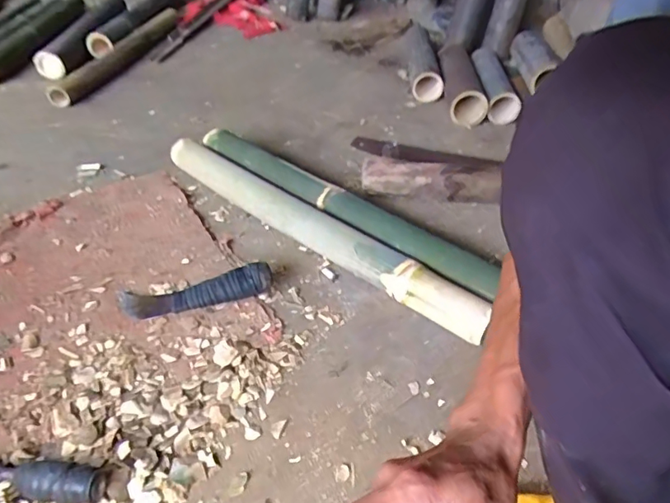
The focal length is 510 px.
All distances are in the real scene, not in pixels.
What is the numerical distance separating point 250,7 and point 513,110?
858 mm

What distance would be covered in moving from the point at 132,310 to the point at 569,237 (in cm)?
60.6

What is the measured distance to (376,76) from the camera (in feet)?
4.097

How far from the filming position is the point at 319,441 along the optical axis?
0.553 m

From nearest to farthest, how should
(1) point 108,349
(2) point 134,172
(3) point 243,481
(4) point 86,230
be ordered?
1. (3) point 243,481
2. (1) point 108,349
3. (4) point 86,230
4. (2) point 134,172

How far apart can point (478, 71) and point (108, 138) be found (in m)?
0.814

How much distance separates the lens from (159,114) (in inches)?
44.28

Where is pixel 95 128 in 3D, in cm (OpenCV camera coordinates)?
(-50.2, -25.8, 107.2)

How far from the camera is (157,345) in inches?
25.09

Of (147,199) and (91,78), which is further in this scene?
(91,78)

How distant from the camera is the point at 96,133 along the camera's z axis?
1.059m

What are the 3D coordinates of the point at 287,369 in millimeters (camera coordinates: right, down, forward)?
(-58, 143, 619)

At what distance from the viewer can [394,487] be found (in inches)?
10.78

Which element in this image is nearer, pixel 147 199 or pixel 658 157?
pixel 658 157

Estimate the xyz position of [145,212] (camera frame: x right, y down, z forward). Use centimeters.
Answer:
(-31.4, -6.5, 84.9)

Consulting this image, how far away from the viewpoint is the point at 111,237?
0.796 meters

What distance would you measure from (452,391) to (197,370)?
0.303 metres

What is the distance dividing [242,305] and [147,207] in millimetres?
295

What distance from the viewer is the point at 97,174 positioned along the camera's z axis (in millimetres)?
939

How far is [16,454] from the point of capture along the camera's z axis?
0.527 meters

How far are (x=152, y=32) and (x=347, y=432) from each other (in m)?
1.256

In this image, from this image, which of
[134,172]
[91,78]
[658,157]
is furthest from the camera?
[91,78]

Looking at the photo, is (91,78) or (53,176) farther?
(91,78)
